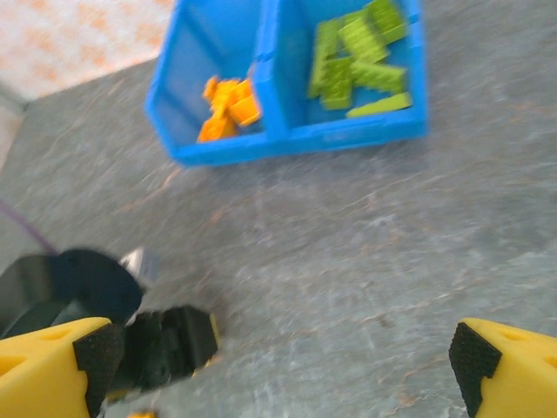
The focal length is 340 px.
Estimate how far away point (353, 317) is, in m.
0.328
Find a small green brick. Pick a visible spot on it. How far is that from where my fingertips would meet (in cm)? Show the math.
Where the fingertips would meet: at (283, 334), depth ≈ 9.3 cm
Small green brick: at (335, 97), depth ≈ 41.1 cm
Ahead = object depth - fingertip depth = 41.1 - 9.3 = 31.8 cm
Right of the fingertips ≈ 6.4 cm
Down from the fingertips ≈ -16.6 cm
Total distance = √(ahead² + right² + down²) = √(31.8² + 6.4² + (-16.6)²) = 36.4 cm
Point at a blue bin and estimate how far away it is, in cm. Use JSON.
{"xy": [223, 38], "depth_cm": 52.3}
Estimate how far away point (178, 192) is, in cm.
47.9
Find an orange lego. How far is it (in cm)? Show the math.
Pixel: (244, 109)
Edge pixels: (236, 86), (250, 124)
Size in the image = √((250 - 236)² + (124 - 86)²) = 40 px
True size ≈ 5.4 cm
Distance = focal length · true size / size in the image = 340 · 5.4 / 40 = 45.9 cm
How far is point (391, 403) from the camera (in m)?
0.289
